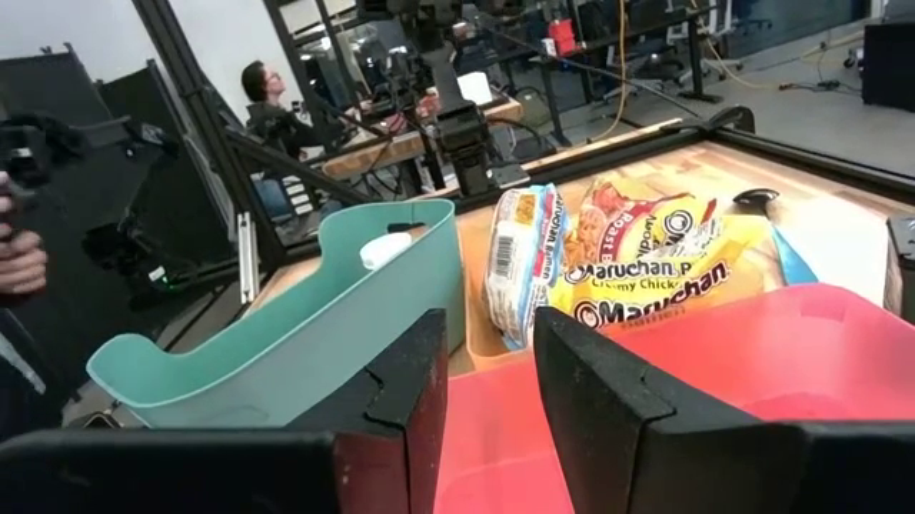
I need the distance from the fingertips to the packet at (691, 276).
A: 0.397 m
B: 0.097 m
C: 0.196 m
D: 0.048 m
C
